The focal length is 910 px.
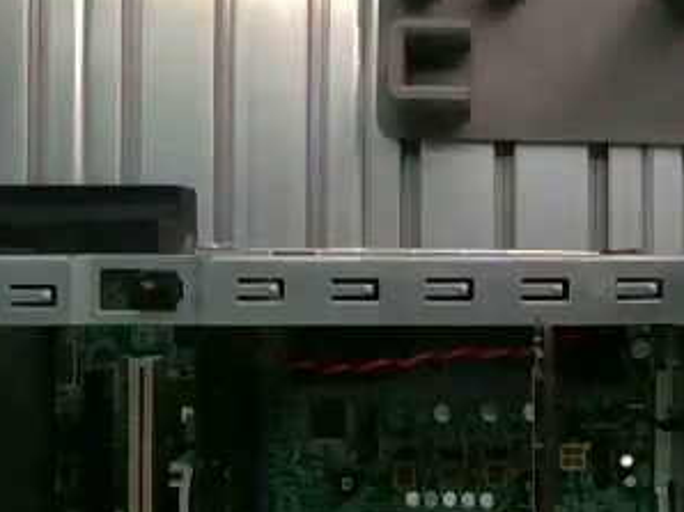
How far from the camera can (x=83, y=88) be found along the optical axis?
403 mm

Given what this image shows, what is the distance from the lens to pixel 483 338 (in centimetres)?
36.2

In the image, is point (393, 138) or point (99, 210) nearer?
point (99, 210)

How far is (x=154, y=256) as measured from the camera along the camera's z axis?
22.2 centimetres

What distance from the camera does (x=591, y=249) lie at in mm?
371

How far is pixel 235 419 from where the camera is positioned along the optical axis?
345 mm

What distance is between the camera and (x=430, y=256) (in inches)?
8.38

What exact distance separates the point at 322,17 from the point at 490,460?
0.196 meters

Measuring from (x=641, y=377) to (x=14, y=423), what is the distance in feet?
0.793

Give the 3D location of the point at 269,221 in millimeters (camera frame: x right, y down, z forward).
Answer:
(-29, -14, 390)

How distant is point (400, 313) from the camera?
0.213 metres

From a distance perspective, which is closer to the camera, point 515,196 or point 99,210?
point 99,210

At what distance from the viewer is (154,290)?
221mm

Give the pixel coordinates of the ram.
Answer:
[540,458]

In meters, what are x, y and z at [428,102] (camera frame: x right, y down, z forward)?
(0.033, -0.058, 0.344)

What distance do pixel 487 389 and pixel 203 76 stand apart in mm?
176

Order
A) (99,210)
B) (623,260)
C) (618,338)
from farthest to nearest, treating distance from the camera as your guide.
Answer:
(618,338), (99,210), (623,260)

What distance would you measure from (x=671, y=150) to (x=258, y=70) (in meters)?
0.177
